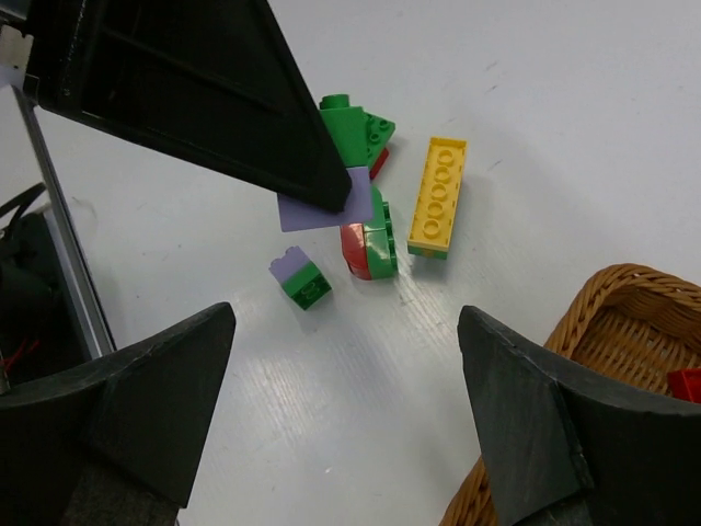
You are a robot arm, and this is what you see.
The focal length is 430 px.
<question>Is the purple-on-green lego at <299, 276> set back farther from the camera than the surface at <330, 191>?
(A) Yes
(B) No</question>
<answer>A</answer>
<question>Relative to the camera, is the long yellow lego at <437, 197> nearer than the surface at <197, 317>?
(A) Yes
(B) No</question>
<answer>B</answer>
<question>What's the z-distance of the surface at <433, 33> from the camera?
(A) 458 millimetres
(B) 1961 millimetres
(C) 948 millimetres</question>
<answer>A</answer>
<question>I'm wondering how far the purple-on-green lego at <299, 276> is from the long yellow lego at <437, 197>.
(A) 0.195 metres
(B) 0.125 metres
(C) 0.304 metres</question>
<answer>B</answer>
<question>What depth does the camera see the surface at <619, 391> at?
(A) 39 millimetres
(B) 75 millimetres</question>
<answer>B</answer>
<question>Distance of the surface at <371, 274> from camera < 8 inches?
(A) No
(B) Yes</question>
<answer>A</answer>
